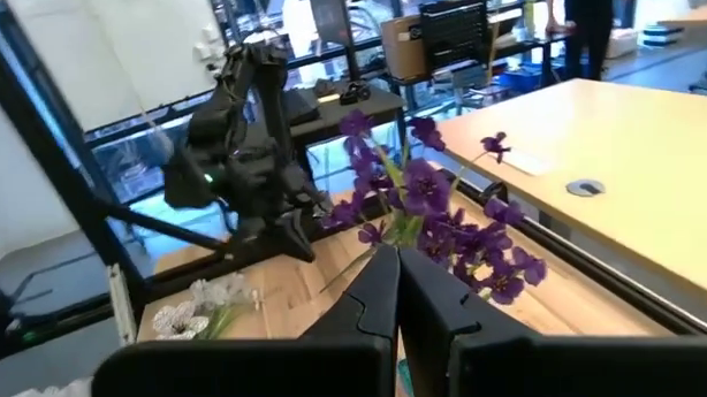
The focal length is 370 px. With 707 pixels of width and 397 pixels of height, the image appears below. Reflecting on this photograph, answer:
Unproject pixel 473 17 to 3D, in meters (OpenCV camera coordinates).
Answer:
(0.801, -1.203, 2.452)

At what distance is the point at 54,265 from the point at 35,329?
2.889 m

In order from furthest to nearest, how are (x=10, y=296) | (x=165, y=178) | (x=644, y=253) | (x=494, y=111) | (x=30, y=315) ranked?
(x=10, y=296), (x=494, y=111), (x=30, y=315), (x=644, y=253), (x=165, y=178)

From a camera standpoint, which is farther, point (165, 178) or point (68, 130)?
point (68, 130)

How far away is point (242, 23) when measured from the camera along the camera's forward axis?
123.37 inches

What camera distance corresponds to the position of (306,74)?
3.511m

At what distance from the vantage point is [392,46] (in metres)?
2.513

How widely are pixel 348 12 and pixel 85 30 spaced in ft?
8.393

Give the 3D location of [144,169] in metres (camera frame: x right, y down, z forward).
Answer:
(-1.773, -0.244, 3.214)

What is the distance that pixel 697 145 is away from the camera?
848 millimetres

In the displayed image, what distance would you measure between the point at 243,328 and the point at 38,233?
12.230ft

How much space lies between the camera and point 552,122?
1.167m

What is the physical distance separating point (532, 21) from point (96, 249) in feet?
11.678

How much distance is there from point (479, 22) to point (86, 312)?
262.6 cm

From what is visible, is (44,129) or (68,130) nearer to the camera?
(44,129)

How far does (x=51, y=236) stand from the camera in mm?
3392

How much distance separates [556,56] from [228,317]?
3405 millimetres

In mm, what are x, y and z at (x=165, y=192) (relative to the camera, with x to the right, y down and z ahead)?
(-236, -7, 475)

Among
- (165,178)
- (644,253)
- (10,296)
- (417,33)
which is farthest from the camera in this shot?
(10,296)

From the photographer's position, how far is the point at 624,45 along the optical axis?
417.8 cm

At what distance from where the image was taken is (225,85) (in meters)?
0.588

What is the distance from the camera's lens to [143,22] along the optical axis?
9.177ft

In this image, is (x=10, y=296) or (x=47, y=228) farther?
(x=47, y=228)
